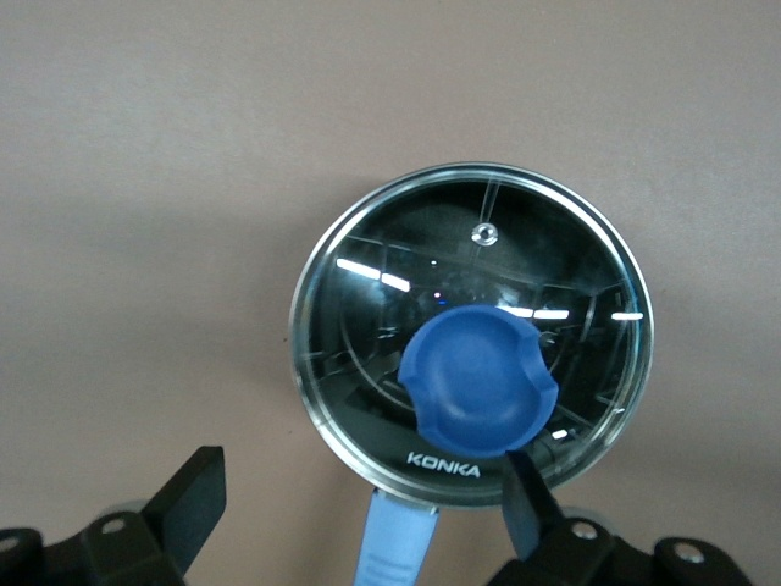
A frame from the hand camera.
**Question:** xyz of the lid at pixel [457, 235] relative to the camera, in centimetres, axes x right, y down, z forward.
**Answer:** (2.9, -3.0, 22.1)

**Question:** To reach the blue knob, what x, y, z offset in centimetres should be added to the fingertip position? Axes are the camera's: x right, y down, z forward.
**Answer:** (4.2, -3.1, 2.0)

